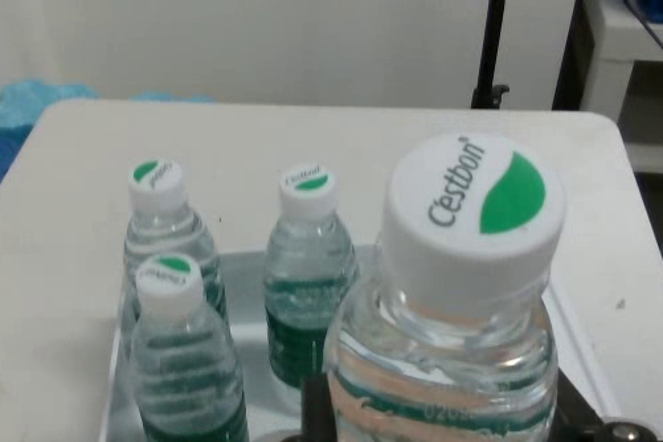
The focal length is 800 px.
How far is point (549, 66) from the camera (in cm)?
120.7
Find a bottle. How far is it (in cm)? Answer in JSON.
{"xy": [184, 363], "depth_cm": 40.7}
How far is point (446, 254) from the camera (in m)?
0.142
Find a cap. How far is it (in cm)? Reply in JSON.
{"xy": [307, 184], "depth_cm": 44.1}
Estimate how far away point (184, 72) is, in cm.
122.4
